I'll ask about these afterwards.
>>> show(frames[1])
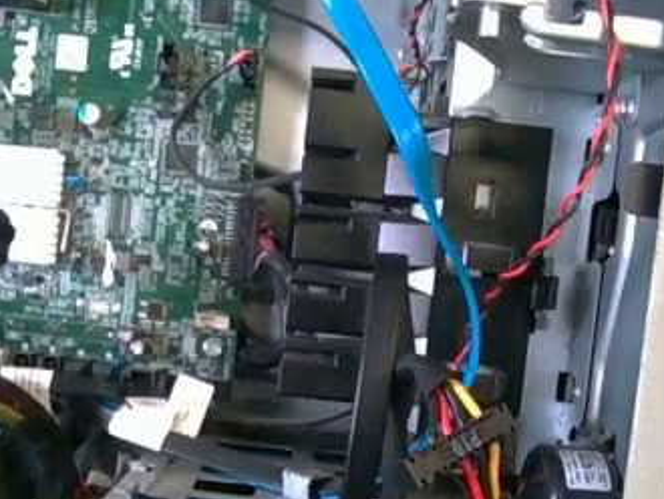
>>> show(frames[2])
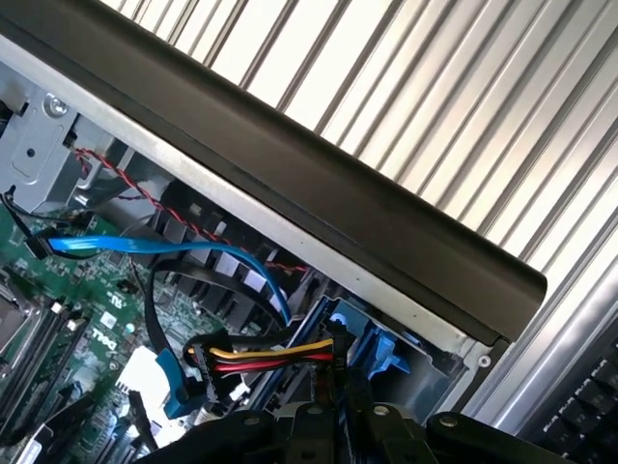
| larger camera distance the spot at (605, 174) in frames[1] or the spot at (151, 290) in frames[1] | spot at (151, 290) in frames[1] |
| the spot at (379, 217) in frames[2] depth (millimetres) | 158 |
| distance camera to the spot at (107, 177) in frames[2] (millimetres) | 196 |
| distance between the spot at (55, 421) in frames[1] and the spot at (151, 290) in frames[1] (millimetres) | 77 |
